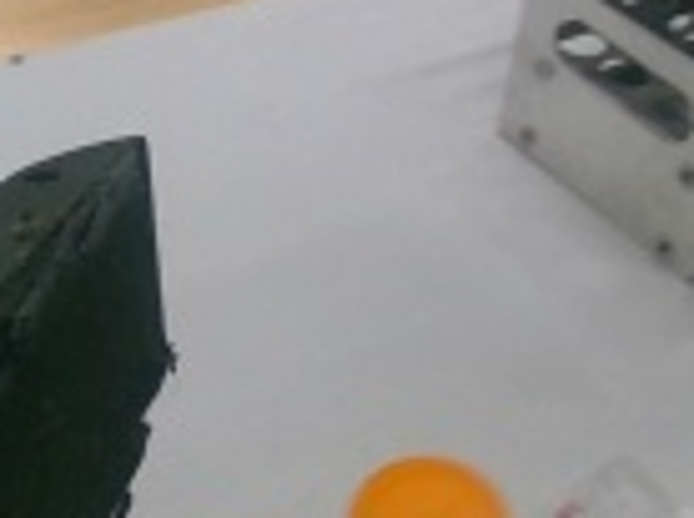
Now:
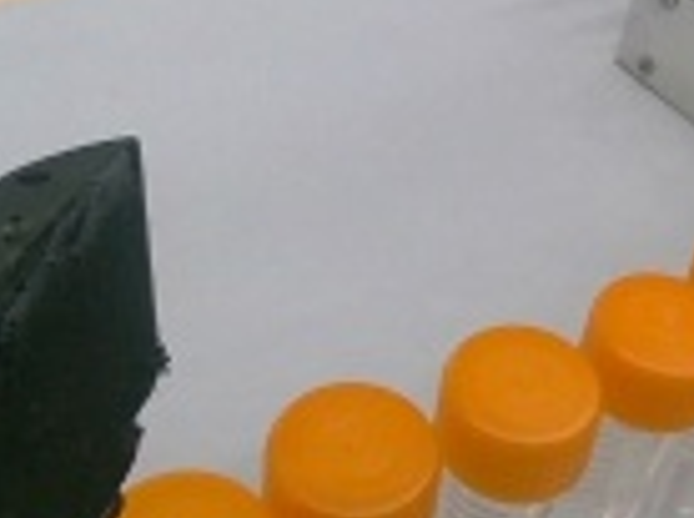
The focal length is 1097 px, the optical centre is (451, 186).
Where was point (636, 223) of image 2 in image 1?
[513, 308]
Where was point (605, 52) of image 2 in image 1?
[487, 123]
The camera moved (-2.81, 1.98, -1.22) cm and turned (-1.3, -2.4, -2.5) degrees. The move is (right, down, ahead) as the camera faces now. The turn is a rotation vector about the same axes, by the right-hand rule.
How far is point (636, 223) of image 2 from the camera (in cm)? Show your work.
Same point in image 1: (513, 308)
Lens distortion: small
Corrected for the turn = (513, 308) rotated by (1.3, 2.4, 2.5) degrees = (554, 287)
Shift in x = 554 − 636 = -82 px
Pixels from centre = 554 − 451 = 103 px
Depth = (focal length × move right − pixels from centre × move ahead) / shift = (1097 × (-2.81) − 103 × (-1.22)) / (-82) = (-3082.57 − (-125.66)) / (-82) = -2956.91 / (-82) = 36.1 cm
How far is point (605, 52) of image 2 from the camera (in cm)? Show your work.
Same point in image 1: (487, 123)
Lens distortion: small
Corrected for the turn = (487, 123) rotated by (1.3, 2.4, 2.5) degrees = (536, 100)
Shift in x = 536 − 605 = -69 px
Pixels from centre = 536 − 451 = 85 px
Depth = (focal length × move right − pixels from centre × move ahead) / shift = (1097 × (-2.81) − 85 × (-1.22)) / (-69) = (-3082.57 − (-103.7)) / (-69) = -2978.87 / (-69) = 43.2 cm
